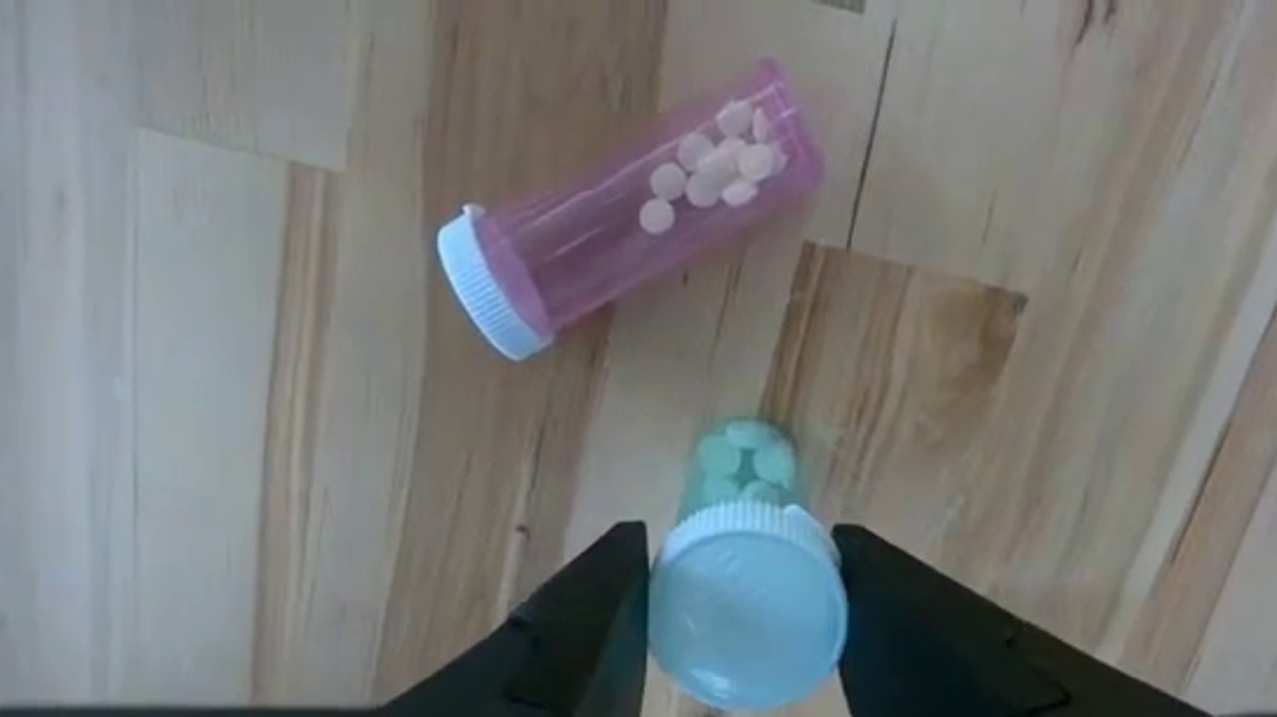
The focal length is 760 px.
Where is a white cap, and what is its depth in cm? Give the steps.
Location: (502, 325)
Endpoints: (452, 219), (526, 356)
Size in pixels = sqrt((526 - 452)^2 + (356 - 219)^2) = 156 px
Actual size: about 2.6 cm
Depth = focal length * actual size / size in pixels = 760 * 2.6 / 156 = 12.7 cm
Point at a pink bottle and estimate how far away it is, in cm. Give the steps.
Location: (720, 165)
Endpoints: (462, 299), (808, 129)
Size in pixels = sqrt((808 - 462)^2 + (299 - 129)^2) = 386 px
Actual size: about 6.8 cm
Depth = focal length * actual size / size in pixels = 760 * 6.8 / 386 = 13.4 cm
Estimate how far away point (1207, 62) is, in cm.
13.4
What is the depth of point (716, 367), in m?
0.155
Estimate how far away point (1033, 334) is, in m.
0.149
